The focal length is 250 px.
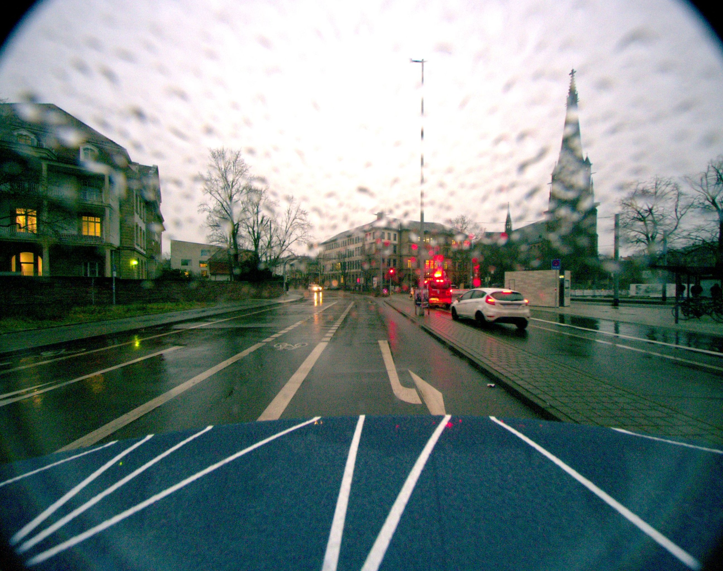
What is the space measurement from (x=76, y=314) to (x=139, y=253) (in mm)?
27377

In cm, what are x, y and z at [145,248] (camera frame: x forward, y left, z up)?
(3968, 3403, 630)

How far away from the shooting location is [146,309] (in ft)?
51.8

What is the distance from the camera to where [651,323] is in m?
11.5

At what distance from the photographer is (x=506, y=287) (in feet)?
69.6

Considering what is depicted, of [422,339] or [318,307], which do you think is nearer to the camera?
[422,339]

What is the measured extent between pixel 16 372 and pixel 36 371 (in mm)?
453

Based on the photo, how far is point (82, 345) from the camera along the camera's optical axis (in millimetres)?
8075

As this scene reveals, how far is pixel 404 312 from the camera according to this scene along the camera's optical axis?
14444mm

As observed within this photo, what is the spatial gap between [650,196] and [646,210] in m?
2.41

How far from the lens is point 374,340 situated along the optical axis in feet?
25.8

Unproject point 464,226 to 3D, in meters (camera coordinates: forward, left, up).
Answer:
(68.26, -27.18, 16.68)

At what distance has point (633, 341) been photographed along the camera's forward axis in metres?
7.91

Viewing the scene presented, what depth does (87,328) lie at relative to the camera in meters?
10.4

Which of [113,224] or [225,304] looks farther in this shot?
[113,224]

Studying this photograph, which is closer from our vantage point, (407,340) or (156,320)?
(407,340)

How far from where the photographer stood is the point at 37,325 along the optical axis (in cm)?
1034

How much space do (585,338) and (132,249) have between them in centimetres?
4288

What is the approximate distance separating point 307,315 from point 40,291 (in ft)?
69.0

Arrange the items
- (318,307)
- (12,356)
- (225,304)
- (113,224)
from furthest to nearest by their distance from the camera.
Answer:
(113,224) → (225,304) → (318,307) → (12,356)

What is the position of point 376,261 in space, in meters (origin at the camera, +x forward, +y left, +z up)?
(77.86, -4.21, 8.33)

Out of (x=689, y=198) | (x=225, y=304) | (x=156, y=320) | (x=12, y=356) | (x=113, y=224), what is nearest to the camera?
(x=12, y=356)

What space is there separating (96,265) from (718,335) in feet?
160
